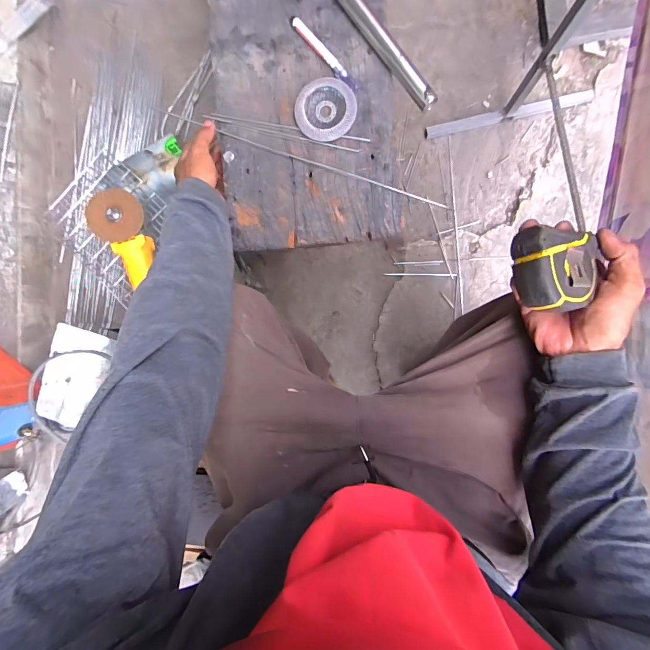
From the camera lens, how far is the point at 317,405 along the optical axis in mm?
442

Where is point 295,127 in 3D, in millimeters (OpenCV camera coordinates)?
(-42, -277, 491)

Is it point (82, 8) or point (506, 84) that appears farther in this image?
point (82, 8)

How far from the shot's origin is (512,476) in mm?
395

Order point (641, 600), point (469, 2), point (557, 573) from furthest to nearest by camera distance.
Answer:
1. point (469, 2)
2. point (557, 573)
3. point (641, 600)

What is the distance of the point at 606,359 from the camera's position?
329 mm

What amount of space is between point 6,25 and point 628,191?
1.438 meters

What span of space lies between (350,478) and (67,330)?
742mm

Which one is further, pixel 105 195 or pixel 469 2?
pixel 469 2

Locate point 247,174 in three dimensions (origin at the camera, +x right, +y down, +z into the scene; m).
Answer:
(-0.112, -0.215, 0.501)

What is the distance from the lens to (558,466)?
33.8 cm

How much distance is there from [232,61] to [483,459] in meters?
0.620

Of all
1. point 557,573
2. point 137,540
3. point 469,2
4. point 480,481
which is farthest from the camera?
point 469,2

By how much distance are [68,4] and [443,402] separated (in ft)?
4.576

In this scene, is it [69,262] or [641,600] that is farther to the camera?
[69,262]

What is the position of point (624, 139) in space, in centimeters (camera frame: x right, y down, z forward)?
(57.5, -35.6, 67.3)

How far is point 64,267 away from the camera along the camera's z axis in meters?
0.970

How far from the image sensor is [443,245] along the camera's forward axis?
0.861 meters

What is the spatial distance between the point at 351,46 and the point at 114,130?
0.776 meters

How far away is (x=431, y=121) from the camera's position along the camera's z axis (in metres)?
0.833

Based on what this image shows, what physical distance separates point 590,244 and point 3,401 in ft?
3.425

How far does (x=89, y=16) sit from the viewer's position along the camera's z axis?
95.1 cm

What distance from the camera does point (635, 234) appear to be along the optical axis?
24.81 inches
